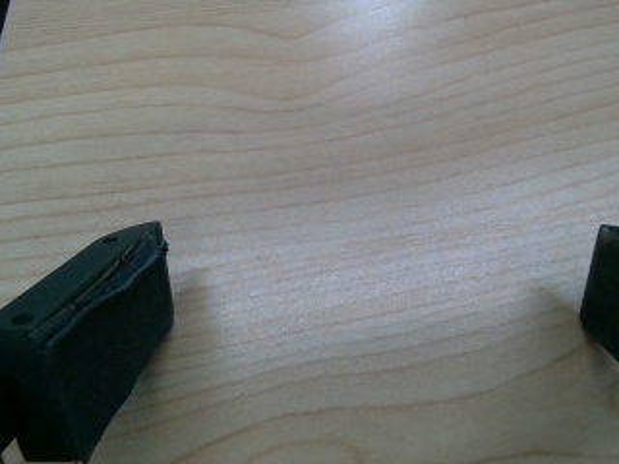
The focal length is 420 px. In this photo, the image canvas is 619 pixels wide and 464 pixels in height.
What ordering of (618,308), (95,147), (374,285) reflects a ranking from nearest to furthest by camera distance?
(618,308), (374,285), (95,147)

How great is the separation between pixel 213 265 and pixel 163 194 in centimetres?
2.8

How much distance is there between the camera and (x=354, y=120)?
129 millimetres

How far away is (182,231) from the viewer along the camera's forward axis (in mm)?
118

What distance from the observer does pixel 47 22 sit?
6.14 inches

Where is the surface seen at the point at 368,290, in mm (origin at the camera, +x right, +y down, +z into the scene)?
(15, 15, 108)

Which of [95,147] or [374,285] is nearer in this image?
[374,285]

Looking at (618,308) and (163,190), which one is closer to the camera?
(618,308)

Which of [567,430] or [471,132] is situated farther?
[471,132]

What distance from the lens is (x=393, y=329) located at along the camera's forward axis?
0.103 metres

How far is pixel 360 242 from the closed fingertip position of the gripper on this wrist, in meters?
0.005

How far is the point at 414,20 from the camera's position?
0.146m

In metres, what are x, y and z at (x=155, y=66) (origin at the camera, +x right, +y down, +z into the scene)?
(-0.051, -0.056, 0.144)

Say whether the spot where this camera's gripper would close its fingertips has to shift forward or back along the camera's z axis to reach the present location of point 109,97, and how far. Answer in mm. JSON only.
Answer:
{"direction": "forward", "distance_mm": 27}

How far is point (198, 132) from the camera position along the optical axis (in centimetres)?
13.1

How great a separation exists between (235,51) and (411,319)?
0.347 ft

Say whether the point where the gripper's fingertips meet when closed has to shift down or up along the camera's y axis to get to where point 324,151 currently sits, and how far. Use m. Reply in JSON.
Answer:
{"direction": "up", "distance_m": 0.031}

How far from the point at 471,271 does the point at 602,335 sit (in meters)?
0.034

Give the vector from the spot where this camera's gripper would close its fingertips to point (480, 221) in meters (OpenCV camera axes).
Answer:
(0.031, -0.010, 0.001)

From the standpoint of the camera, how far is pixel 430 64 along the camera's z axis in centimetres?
13.7

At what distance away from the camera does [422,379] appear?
9.8 cm

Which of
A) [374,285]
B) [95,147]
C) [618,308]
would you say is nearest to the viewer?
[618,308]

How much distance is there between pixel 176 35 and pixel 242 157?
58mm

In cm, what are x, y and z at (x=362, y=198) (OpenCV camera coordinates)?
(1.5, -1.0, 11.9)

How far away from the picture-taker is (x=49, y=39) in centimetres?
15.2

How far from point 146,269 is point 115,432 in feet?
0.115

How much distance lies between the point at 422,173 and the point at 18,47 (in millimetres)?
146
